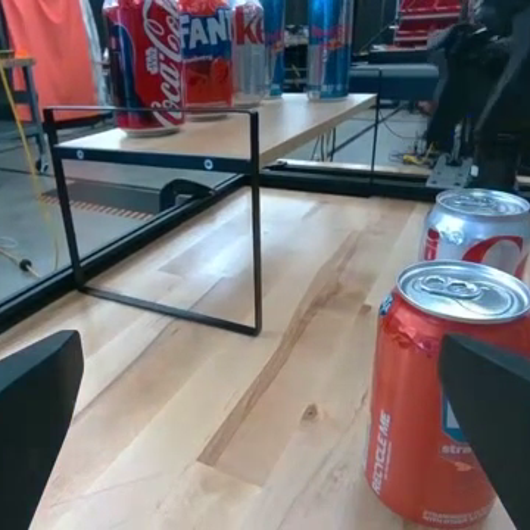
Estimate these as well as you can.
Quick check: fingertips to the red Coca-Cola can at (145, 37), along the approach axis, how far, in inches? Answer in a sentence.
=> Along the tool axis, the red Coca-Cola can at (145, 37) sits beyond the tool tip by 13.4 in.
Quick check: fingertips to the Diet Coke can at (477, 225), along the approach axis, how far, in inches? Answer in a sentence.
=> Along the tool axis, the Diet Coke can at (477, 225) sits beyond the tool tip by 7.2 in.
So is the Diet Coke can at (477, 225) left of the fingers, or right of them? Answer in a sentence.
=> Relative to the end effector, the Diet Coke can at (477, 225) falls on the right.
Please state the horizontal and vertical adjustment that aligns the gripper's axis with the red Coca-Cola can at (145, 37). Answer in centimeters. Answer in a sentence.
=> The alignment correction needed for the red Coca-Cola can at (145, 37) in gripper coordinates is 7.3 cm to the left and 10.3 cm up.
